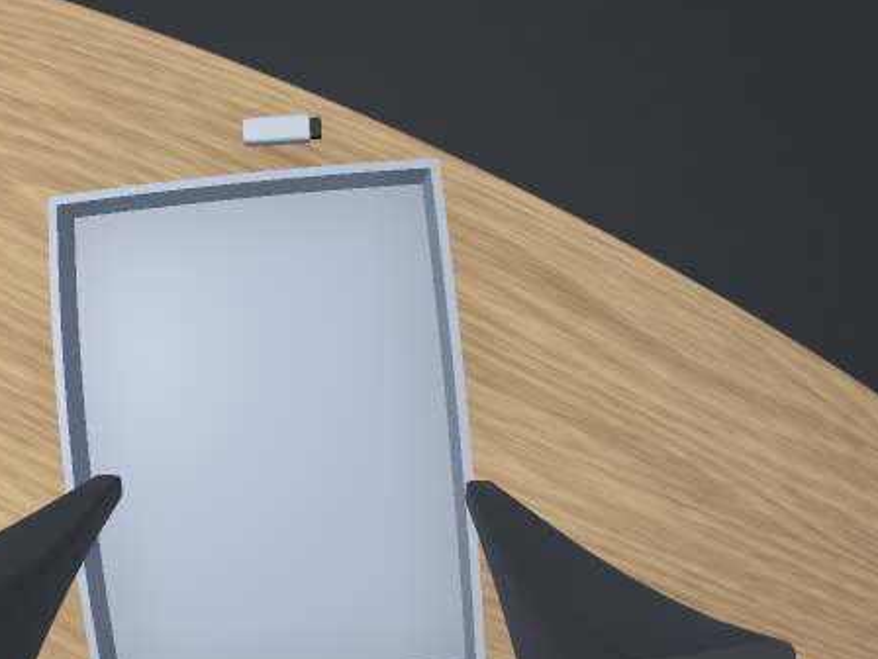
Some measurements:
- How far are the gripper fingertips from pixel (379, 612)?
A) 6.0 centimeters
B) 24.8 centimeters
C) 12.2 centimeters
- B) 24.8 centimeters
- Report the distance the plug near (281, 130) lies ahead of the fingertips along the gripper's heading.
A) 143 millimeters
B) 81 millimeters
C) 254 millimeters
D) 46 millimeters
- C) 254 millimeters
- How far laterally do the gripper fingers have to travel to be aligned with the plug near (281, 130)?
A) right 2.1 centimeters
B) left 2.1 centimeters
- B) left 2.1 centimeters
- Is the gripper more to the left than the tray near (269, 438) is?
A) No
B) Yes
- A) No
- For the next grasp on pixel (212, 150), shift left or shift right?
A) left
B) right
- A) left
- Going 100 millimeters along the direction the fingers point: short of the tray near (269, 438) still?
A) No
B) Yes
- B) Yes
